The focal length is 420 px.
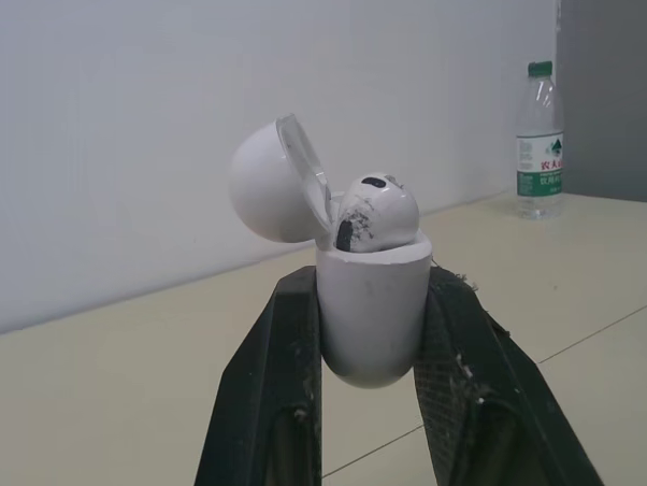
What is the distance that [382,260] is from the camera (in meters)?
0.070

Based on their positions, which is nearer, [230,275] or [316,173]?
[316,173]

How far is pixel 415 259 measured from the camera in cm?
7.1

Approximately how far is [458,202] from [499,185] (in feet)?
0.322

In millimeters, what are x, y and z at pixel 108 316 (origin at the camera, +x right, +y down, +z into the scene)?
(-262, 89, 515)

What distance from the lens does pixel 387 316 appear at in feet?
0.240

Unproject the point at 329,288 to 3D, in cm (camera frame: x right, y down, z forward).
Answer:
(0.1, 0.8, 7.5)

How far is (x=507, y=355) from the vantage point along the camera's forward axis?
0.210ft

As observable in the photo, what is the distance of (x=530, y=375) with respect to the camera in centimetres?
6.3

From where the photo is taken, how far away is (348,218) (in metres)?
0.072

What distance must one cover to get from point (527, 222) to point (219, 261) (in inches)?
17.71

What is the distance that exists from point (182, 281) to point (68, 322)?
0.471 ft

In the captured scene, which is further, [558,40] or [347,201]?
[558,40]

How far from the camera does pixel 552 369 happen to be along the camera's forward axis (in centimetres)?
29.8

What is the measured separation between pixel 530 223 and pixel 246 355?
2.069 feet

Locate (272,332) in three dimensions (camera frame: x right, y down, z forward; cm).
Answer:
(-0.8, 1.4, 6.8)

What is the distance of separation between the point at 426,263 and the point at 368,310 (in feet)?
0.042

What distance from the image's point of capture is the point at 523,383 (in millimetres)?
62

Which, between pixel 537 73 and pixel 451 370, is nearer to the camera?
pixel 451 370

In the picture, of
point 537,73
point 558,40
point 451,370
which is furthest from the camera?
point 558,40

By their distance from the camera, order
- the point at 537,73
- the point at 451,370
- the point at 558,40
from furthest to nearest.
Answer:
the point at 558,40
the point at 537,73
the point at 451,370

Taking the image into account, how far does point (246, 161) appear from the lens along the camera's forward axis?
0.067 meters

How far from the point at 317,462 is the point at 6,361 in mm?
506
